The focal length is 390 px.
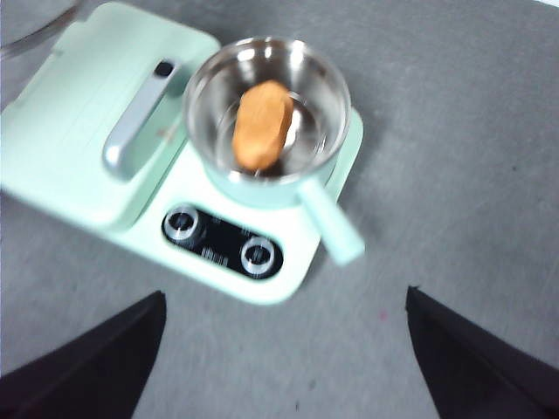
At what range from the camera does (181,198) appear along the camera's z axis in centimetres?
42.6

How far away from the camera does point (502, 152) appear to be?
0.512 metres

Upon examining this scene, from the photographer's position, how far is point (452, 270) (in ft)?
1.519

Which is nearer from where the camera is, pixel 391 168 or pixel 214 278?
pixel 214 278

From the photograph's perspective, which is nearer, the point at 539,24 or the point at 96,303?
the point at 96,303

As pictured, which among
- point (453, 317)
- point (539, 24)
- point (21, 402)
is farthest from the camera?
point (539, 24)

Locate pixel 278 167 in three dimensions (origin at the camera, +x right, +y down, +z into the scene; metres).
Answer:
(-0.008, -0.040, 0.381)

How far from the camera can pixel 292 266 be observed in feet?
1.333

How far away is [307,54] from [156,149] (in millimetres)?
180

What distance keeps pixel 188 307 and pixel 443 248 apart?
30.5 cm

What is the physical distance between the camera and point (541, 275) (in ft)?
1.518

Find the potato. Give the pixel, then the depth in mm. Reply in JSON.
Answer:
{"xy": [263, 125], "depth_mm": 362}

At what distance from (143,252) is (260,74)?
0.716ft

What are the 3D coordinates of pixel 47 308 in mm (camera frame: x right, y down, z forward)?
(-266, 112, 440)

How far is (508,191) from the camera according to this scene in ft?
1.624

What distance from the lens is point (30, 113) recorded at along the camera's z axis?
417 mm

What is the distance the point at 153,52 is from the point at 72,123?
116mm

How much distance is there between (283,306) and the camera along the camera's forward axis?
0.447 meters
